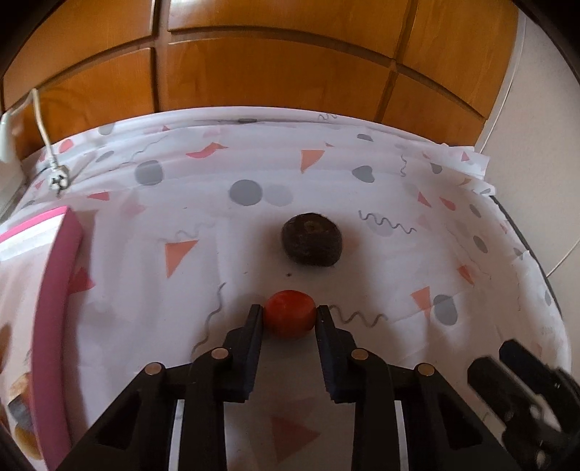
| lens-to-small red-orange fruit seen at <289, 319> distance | 107 mm |
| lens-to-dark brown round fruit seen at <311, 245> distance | 145 mm |
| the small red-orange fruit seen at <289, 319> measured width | 27 mm |
